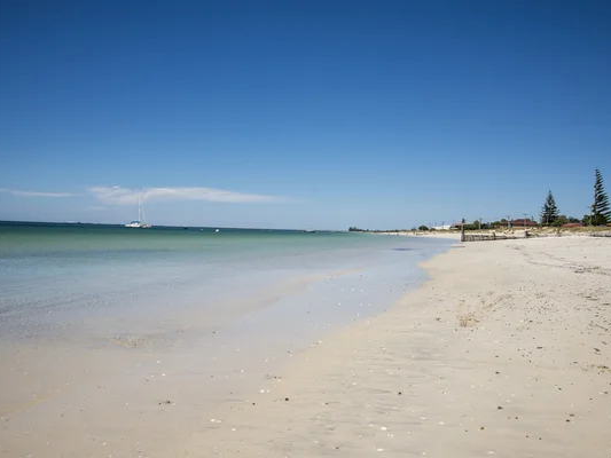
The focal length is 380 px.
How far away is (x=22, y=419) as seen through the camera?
4.96m

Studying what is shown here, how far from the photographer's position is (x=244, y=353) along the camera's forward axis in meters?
7.72

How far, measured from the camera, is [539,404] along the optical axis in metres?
5.03

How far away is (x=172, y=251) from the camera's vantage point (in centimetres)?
4045

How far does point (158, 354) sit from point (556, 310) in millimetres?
10330

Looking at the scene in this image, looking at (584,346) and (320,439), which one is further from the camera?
(584,346)

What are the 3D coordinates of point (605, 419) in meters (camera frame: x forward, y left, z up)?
(4.55, -3.72, -2.36)

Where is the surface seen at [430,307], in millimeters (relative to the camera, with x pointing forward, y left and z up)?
(11858, -3971, -2498)

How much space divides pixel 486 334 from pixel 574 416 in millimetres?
3787

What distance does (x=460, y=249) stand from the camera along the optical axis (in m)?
48.7

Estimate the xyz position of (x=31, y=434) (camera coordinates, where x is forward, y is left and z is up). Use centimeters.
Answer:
(460, 325, -245)

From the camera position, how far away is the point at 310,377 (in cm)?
632

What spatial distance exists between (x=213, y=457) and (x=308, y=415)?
1356mm

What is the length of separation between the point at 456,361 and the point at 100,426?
570cm

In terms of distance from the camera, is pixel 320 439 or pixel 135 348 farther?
pixel 135 348

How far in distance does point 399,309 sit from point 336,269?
42.6 feet

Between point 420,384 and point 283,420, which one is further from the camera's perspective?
point 420,384

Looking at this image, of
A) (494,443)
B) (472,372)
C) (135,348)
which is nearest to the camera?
(494,443)

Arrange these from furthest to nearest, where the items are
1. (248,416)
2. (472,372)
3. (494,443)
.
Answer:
(472,372) > (248,416) > (494,443)

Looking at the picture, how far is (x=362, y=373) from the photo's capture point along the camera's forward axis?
21.0ft

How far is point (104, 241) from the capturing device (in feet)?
192

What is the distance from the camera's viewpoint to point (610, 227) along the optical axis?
66.7 meters

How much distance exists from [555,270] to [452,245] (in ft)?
146
